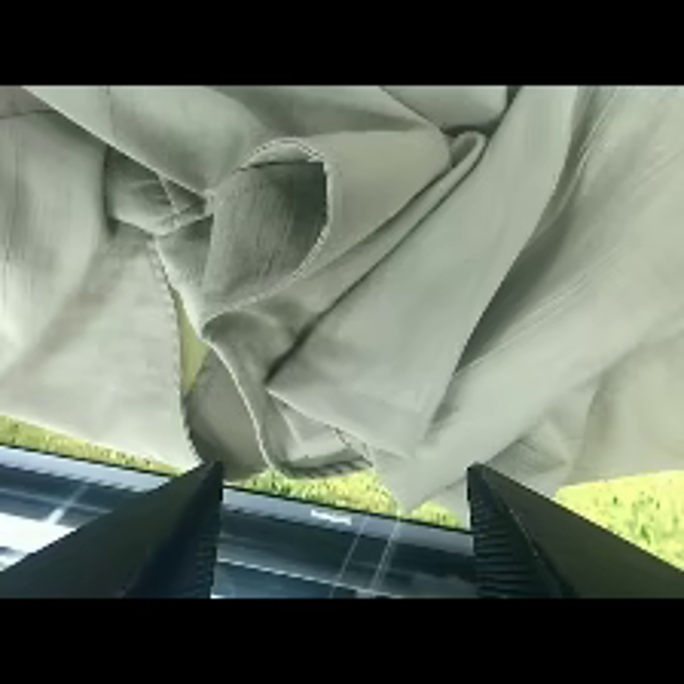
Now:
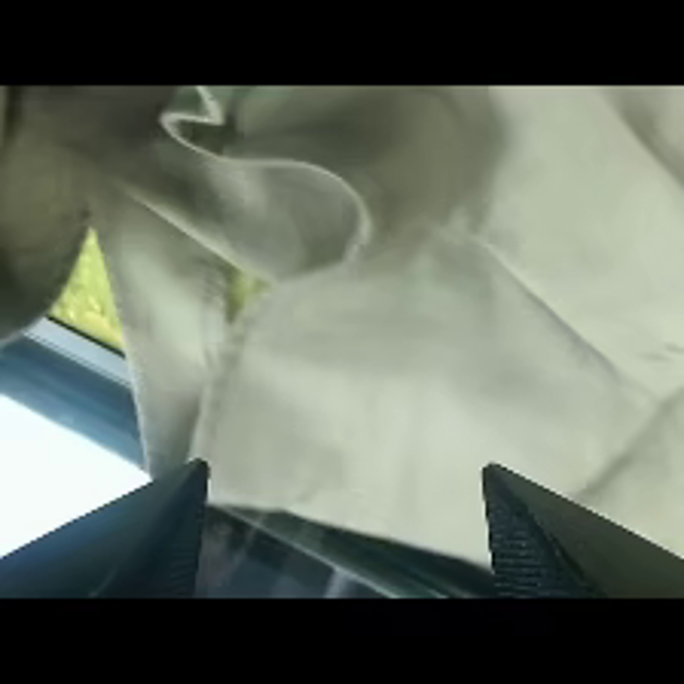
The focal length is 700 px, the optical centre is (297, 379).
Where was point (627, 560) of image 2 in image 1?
on the gripper
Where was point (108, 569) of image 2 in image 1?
on the gripper
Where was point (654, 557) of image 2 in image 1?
on the gripper
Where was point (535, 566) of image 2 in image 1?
on the gripper
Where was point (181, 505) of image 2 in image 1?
on the gripper
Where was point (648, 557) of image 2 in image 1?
on the gripper
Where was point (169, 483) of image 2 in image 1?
on the gripper
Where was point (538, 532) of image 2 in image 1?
on the gripper
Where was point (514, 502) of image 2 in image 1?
on the gripper
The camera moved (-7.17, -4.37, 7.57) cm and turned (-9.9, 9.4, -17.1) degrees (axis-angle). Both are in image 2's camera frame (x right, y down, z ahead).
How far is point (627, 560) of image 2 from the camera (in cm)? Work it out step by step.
Match in image 1: it moves with the camera, so can't triangulate
Estimated depth: about 11.3 cm
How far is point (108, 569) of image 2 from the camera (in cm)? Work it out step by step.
Match in image 1: it moves with the camera, so can't triangulate
Estimated depth: about 11.6 cm
